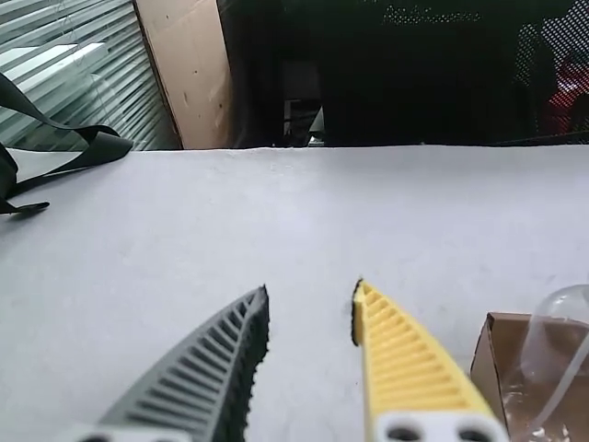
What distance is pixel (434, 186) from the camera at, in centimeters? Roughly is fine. Approx. 38 cm
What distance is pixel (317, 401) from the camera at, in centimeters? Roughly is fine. Approx. 24 cm
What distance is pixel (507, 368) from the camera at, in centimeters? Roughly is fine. Approx. 20 cm
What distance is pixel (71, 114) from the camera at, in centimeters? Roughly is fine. Approx. 70 cm
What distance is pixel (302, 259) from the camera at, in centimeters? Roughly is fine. Approx. 32 cm
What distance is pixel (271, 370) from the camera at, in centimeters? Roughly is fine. Approx. 25 cm
